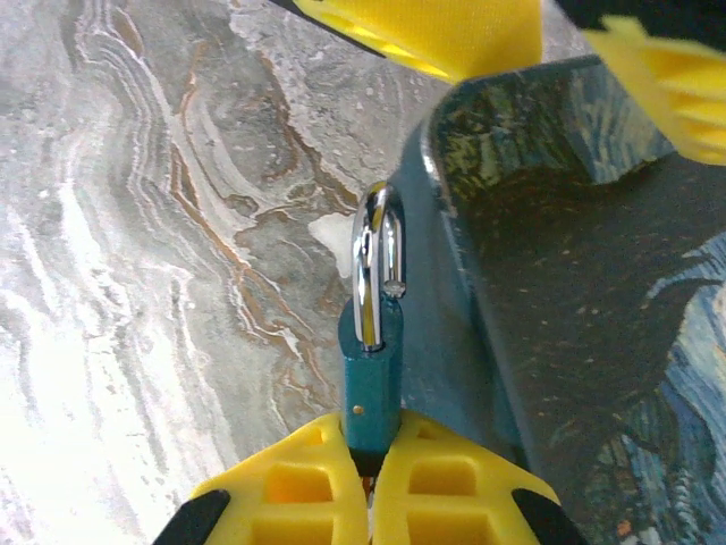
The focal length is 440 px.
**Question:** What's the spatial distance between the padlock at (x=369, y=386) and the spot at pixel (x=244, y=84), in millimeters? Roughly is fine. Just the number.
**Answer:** 116

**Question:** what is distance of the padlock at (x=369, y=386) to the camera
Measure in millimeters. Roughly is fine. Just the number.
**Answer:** 73

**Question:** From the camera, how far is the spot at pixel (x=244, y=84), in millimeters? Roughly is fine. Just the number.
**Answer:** 146

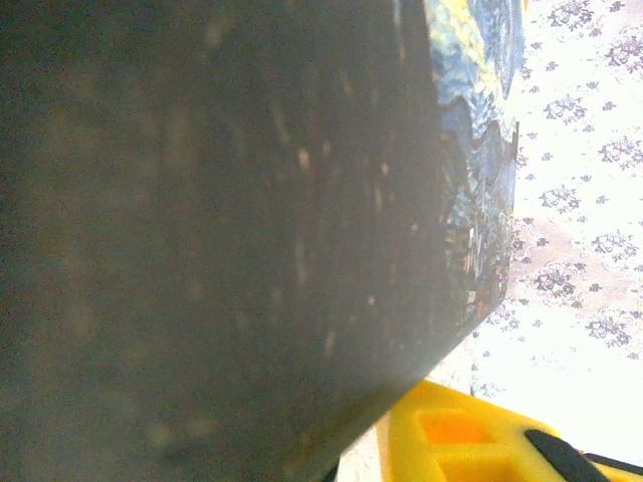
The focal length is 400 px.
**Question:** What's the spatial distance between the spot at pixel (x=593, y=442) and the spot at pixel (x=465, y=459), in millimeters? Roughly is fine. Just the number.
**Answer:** 607

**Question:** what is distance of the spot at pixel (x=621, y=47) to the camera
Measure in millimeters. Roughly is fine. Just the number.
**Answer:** 457

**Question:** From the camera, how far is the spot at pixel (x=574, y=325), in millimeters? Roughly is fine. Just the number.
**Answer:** 508

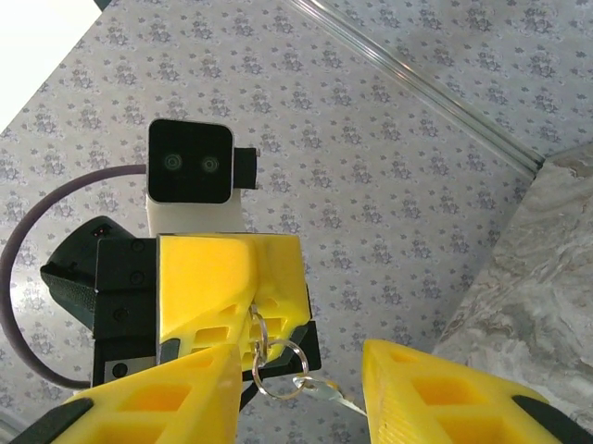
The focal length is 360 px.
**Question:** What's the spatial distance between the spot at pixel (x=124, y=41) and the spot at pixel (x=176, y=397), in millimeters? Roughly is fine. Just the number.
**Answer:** 828

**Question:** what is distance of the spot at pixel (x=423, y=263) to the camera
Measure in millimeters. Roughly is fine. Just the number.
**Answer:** 733

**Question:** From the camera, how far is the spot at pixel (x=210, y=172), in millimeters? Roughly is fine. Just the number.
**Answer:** 173

